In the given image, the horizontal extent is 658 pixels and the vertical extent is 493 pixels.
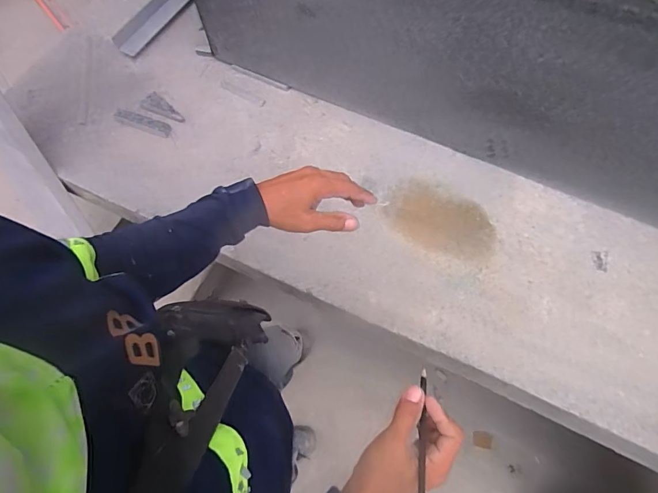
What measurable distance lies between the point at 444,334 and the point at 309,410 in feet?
2.632

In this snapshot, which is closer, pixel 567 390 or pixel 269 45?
pixel 567 390

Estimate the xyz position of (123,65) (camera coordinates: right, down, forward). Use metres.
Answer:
(-0.495, -0.435, 1.012)

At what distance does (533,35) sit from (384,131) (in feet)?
1.200

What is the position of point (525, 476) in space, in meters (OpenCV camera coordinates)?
(0.607, 0.710, 1.300)

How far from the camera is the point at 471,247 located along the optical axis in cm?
83.3

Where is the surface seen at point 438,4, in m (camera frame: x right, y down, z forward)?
(0.167, -0.370, 0.644)

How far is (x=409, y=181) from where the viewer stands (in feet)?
2.907

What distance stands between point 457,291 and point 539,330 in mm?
159

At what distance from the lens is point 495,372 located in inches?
29.49

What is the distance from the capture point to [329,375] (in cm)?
146.6

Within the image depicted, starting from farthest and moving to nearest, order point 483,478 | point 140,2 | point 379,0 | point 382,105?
point 483,478, point 140,2, point 382,105, point 379,0

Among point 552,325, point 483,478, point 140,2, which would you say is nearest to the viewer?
point 552,325

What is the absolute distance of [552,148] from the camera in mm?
790

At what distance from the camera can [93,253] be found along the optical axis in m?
0.465

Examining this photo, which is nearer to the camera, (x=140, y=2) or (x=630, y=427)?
(x=630, y=427)

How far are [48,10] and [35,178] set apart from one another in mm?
1517

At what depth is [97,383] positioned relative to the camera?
0.819ft

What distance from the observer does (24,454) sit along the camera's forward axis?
0.553 feet

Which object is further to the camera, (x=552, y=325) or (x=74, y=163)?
(x=74, y=163)

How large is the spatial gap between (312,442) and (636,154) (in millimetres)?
1128

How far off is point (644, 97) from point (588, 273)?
1.078 ft

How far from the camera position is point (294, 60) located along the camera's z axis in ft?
2.958
